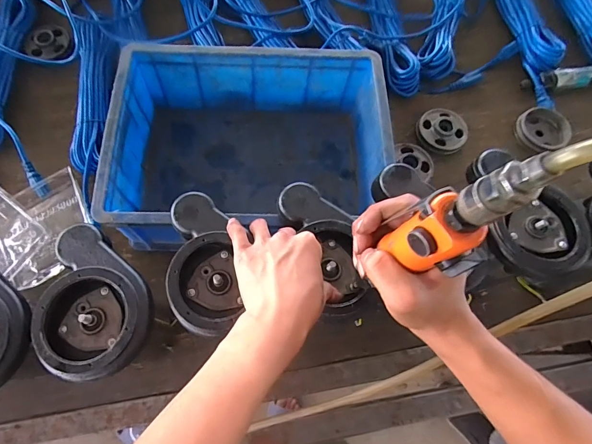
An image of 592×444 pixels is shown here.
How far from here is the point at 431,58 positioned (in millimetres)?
750

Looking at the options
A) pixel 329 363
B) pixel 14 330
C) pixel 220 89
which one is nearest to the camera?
pixel 14 330

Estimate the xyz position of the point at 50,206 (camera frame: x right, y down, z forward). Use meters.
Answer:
(-0.420, -0.027, 0.588)

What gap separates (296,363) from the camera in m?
0.547

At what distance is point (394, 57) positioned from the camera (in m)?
0.748

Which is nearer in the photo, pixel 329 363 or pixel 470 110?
pixel 329 363

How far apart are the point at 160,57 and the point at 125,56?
0.172ft

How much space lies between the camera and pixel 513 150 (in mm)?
734

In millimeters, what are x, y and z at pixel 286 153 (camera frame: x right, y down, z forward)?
(-20, -128, 686)

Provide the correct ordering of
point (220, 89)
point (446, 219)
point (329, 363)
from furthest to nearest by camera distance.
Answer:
point (220, 89)
point (329, 363)
point (446, 219)

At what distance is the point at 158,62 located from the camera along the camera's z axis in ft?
1.878

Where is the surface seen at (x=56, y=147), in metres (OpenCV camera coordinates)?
(-0.454, -0.141, 0.654)

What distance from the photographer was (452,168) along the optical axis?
28.04 inches

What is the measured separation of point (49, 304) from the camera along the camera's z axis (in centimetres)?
37.0

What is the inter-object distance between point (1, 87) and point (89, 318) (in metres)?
0.548

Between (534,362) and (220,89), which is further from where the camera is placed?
(534,362)

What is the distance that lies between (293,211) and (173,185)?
0.934 feet

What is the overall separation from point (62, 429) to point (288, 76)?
2.094ft

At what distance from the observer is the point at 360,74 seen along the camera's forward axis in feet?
2.027

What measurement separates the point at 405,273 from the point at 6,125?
2.323ft

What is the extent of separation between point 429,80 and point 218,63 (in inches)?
17.39

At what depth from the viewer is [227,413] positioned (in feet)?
0.778

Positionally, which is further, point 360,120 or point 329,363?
point 360,120
